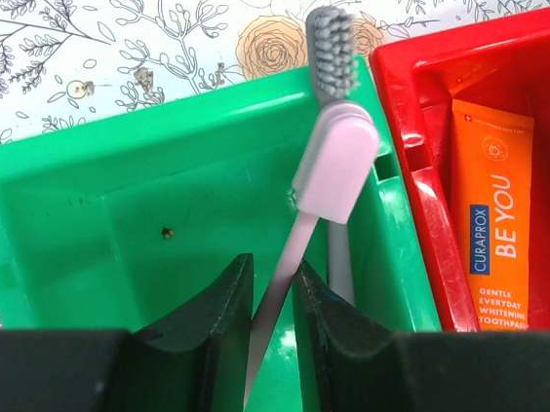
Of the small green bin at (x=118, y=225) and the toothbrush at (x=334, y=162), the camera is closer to the toothbrush.
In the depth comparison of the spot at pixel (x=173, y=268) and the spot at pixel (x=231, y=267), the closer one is the spot at pixel (x=231, y=267).
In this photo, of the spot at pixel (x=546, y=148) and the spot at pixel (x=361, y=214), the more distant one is the spot at pixel (x=546, y=148).
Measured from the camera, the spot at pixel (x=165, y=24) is 186 mm away.
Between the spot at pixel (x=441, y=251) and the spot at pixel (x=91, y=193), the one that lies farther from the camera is the spot at pixel (x=91, y=193).
